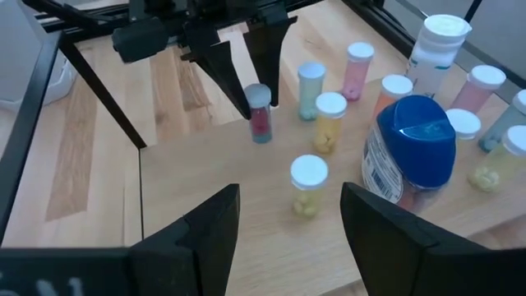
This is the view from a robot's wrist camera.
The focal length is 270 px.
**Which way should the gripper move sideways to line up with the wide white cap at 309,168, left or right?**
Right

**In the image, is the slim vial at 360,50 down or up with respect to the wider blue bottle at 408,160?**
Up

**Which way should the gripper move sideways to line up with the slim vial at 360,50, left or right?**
Right

